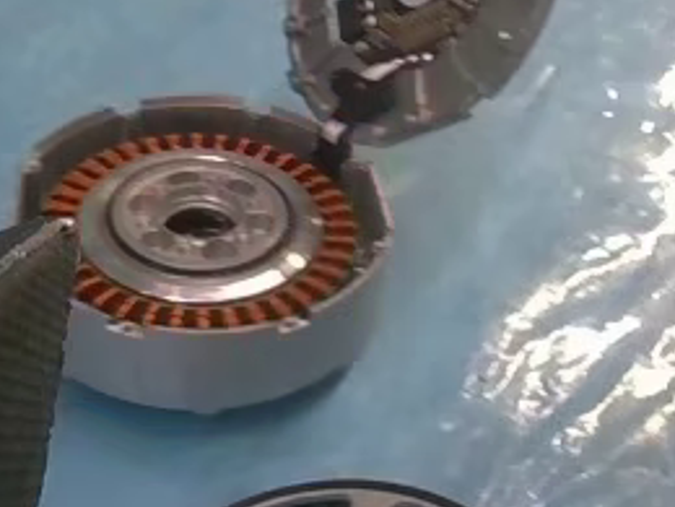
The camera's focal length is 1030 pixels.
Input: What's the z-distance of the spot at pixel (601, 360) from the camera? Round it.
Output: Looks like 27 cm.
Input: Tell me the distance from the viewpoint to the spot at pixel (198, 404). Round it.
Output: Depth: 23 cm.
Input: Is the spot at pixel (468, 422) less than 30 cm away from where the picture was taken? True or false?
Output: true
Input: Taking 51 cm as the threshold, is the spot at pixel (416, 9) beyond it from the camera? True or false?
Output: false
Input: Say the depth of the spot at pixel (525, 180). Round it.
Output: 32 cm from the camera.
